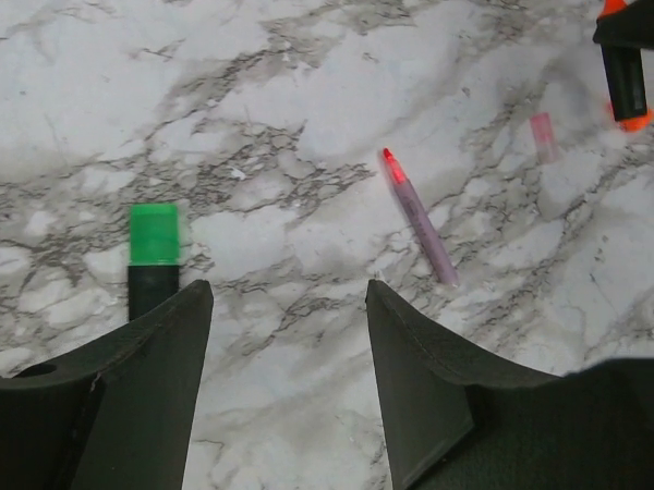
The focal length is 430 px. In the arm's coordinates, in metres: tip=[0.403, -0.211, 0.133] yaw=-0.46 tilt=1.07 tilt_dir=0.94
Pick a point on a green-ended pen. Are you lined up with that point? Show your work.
Green-ended pen: at (153, 257)
Going straight down, the gripper lands at: (242, 298)
Gap right in the image ≈ -0.051 m
Gap up in the image ≈ 0.020 m
Image right, in the arm's axes = (cos(yaw), sin(yaw)) = (cos(-0.46), sin(-0.46)) = (0.896, -0.444)
Image up, in the arm's axes = (-sin(yaw), cos(yaw)) = (0.444, 0.896)
Move = gap right * image right + gap up * image up = -0.051 * (0.896, -0.444) + 0.020 * (0.444, 0.896) = (-0.037, 0.041) m
New position = tip + move = (0.403, -0.211) + (-0.037, 0.041) = (0.366, -0.170) m
Distance to move = sqrt((-0.037)^2 + 0.041^2) = 0.055 m
Lined up (within 0.02 m)? 0.055 >= 0.02, so no
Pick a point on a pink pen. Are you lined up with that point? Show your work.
Pink pen: at (420, 217)
Going straight down, the gripper lands at: (242, 298)
Gap right in the image ≈ 0.116 m
Gap up in the image ≈ 0.053 m
Image right, in the arm's axes = (cos(yaw), sin(yaw)) = (cos(-0.46), sin(-0.46)) = (0.896, -0.444)
Image up, in the arm's axes = (-sin(yaw), cos(yaw)) = (0.444, 0.896)
Move = gap right * image right + gap up * image up = 0.116 * (0.896, -0.444) + 0.053 * (0.444, 0.896) = (0.127, -0.004) m
New position = tip + move = (0.403, -0.211) + (0.127, -0.004) = (0.530, -0.215) m
Distance to move = sqrt(0.127^2 + (-0.004)^2) = 0.127 m
Lined up (within 0.02 m)? 0.127 >= 0.02, so no
